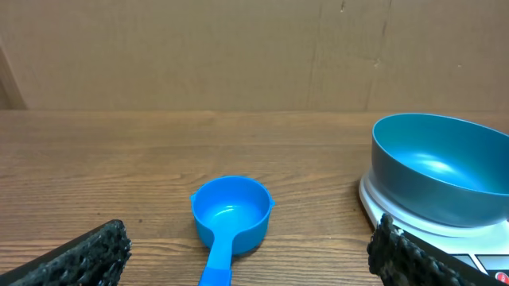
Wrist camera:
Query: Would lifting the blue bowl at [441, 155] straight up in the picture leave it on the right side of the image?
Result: yes
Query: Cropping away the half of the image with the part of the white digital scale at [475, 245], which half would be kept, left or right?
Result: left
